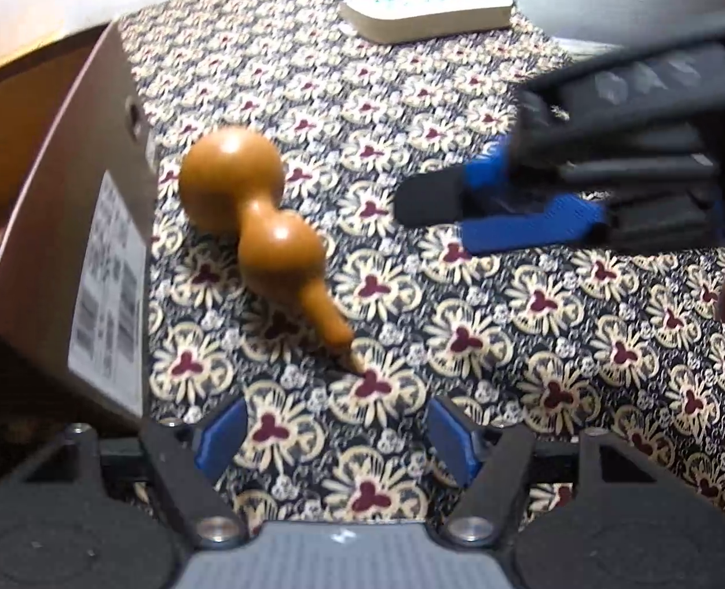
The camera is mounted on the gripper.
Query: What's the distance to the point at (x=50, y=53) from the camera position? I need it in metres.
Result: approximately 0.174 m
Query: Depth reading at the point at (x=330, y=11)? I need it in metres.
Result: approximately 0.386 m
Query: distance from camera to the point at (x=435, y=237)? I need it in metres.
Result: approximately 0.231 m
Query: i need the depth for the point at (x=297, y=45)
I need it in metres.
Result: approximately 0.341 m
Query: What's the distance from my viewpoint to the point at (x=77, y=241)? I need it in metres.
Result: approximately 0.135 m
